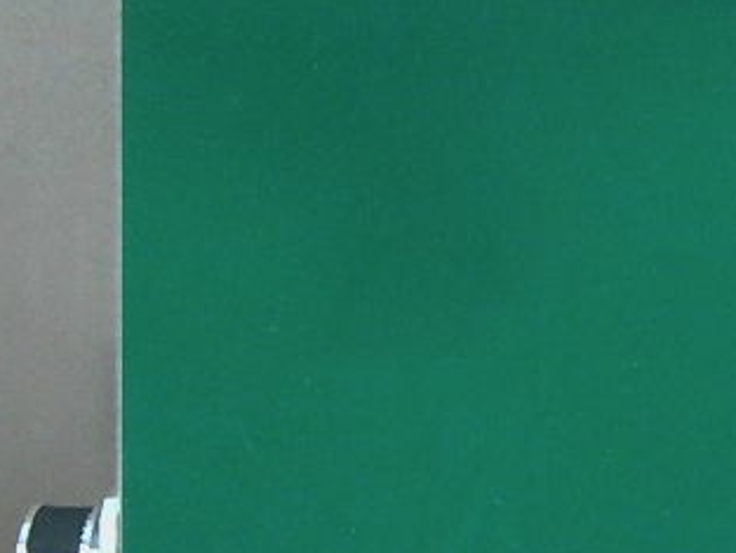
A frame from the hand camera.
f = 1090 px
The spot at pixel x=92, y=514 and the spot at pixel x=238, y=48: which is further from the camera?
the spot at pixel x=92, y=514
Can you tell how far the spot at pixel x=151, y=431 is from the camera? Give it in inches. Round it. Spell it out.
seven inches
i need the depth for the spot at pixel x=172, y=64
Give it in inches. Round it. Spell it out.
seven inches
